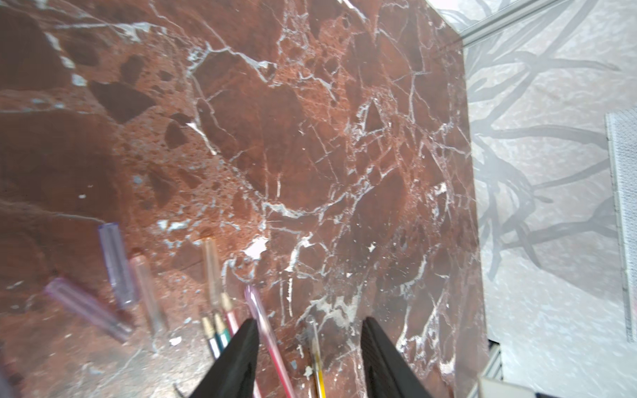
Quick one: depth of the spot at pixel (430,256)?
The depth is 40.1 cm.

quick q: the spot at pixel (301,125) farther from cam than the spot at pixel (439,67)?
no

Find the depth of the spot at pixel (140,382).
That's 14.1 cm.

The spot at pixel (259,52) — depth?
It's roughly 20.7 cm from the lens.

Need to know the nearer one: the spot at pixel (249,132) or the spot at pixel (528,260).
I'd say the spot at pixel (249,132).

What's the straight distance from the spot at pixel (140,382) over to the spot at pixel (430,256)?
Straight line: 39.2 cm.

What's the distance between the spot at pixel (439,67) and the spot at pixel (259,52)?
That's roughly 41.1 cm.

